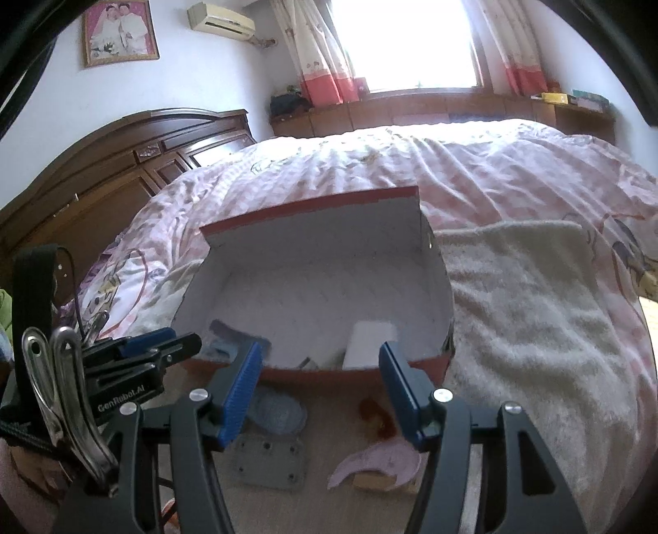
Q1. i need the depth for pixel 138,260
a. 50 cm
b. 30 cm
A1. a

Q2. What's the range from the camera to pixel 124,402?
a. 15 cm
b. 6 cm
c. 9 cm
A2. c

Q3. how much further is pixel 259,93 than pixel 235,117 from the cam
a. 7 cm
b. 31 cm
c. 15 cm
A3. b

